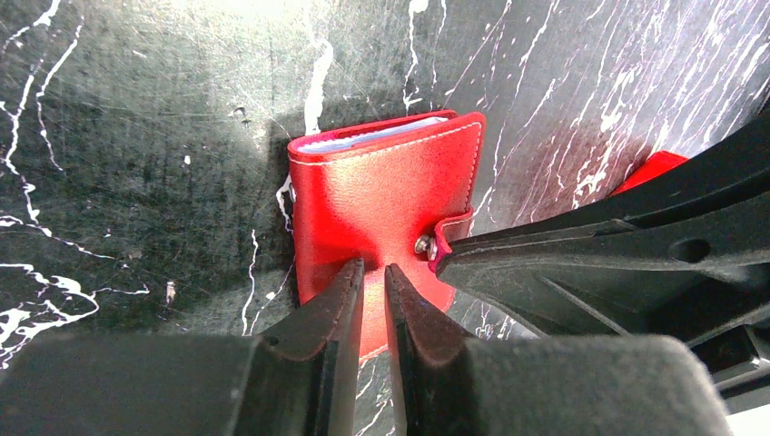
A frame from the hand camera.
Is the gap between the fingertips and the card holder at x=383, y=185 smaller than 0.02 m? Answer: no
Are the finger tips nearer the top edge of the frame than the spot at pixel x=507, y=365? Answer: yes
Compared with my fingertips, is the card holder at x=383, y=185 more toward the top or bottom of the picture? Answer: top
